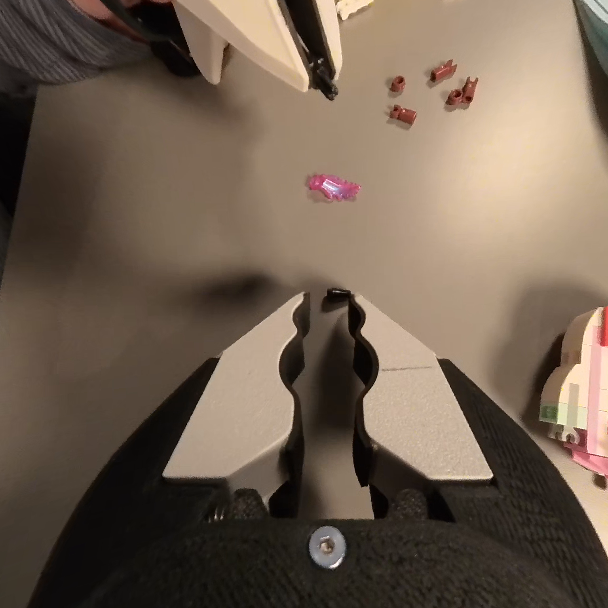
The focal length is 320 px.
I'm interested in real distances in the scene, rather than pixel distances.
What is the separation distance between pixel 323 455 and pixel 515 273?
12.7 cm

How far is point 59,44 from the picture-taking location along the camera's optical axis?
201 mm

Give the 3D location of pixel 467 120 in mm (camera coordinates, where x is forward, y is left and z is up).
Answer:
(176, -91, 100)

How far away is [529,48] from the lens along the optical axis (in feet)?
0.59

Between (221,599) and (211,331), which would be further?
(211,331)

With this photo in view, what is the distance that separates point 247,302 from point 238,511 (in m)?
0.12

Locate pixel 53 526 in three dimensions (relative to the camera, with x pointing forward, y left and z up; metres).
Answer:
(0.155, 0.118, -0.107)

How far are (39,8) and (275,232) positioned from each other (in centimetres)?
16.3

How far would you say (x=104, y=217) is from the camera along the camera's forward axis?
0.20m

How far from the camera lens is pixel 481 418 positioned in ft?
0.23

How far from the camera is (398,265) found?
16.1 centimetres

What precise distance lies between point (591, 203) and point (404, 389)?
0.507 ft

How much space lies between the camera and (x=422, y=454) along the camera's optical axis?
6.4 centimetres

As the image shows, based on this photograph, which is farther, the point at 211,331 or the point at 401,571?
the point at 211,331

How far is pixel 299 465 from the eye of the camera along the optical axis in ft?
0.46

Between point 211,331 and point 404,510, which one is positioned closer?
point 404,510

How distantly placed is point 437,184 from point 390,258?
0.160 ft

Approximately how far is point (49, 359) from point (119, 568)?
16.7 centimetres

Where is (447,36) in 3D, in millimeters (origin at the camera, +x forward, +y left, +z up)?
(193, -86, 157)

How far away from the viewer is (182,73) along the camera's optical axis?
0.22 metres

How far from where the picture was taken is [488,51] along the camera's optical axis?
0.18 meters
